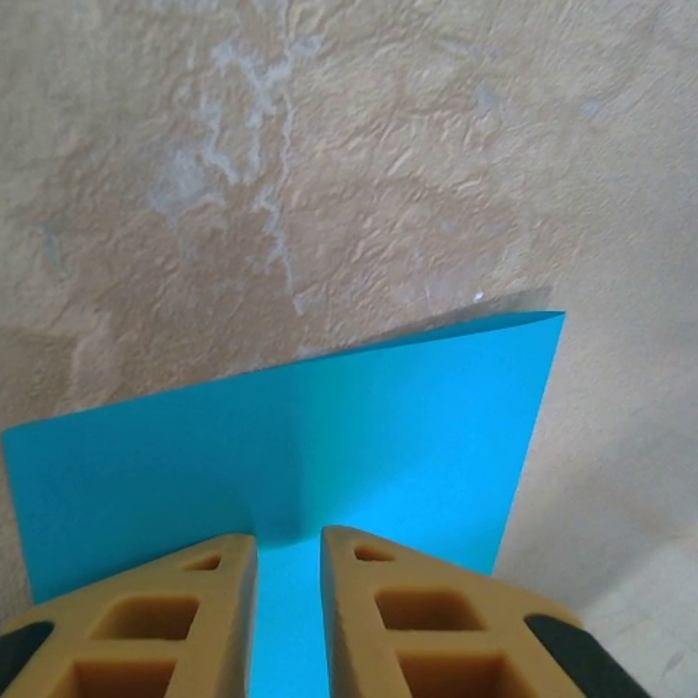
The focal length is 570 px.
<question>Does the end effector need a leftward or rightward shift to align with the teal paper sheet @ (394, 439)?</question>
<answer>Right</answer>
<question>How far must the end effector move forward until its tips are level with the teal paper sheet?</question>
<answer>1.1 cm</answer>
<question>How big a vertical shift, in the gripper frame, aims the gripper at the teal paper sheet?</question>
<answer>1.5 cm up</answer>
